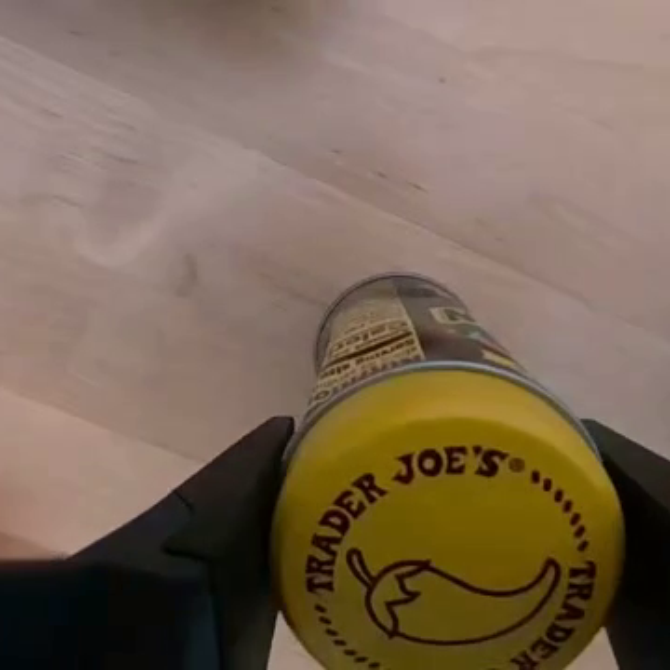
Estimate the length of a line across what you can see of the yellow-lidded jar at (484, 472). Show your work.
Physical size ≈ 3.9 cm
Endpoints: (287, 472), (605, 472)
Size in pixels = 605 − 287 = 318 px
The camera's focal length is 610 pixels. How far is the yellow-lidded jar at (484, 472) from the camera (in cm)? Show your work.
Depth = focal length × physical size / size in pixels = 610 × 3.9 / 318 = 7.5 cm
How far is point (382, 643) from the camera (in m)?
0.078
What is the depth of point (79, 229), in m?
0.169
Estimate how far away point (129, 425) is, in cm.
18.3
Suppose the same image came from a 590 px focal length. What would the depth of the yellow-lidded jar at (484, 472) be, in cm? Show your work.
Depth = focal length × physical size / size in pixels = 590 × 3.9 / 318 = 7.2 cm
